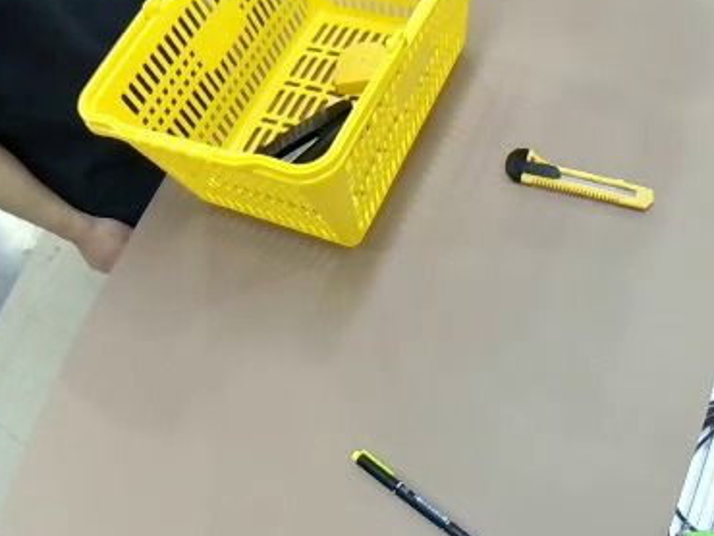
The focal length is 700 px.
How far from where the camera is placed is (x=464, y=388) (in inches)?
23.06

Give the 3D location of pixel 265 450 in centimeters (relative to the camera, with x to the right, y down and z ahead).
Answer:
(-8.3, 15.9, 60.0)

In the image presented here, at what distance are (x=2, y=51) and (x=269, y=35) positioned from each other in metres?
0.30

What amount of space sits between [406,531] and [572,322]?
0.23m

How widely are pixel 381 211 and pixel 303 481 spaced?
0.27 m

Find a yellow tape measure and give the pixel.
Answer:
(365,66)

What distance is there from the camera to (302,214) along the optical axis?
2.000ft

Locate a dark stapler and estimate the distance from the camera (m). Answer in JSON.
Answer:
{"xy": [305, 132], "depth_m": 0.688}

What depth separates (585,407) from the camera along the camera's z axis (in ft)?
1.82

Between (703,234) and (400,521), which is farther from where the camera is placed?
(703,234)

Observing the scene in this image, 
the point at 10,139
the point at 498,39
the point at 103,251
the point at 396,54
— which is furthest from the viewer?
the point at 103,251

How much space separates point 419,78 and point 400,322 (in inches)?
8.77

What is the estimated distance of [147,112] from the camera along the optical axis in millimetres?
627

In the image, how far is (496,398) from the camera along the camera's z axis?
57.6cm

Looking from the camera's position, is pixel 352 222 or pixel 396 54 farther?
pixel 352 222

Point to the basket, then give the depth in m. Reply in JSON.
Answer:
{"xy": [236, 168], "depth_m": 0.511}

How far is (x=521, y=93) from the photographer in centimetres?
70.5

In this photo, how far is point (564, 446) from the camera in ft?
1.79

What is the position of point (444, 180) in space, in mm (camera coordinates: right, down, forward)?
(84, -87, 678)

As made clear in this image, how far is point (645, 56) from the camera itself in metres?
0.70
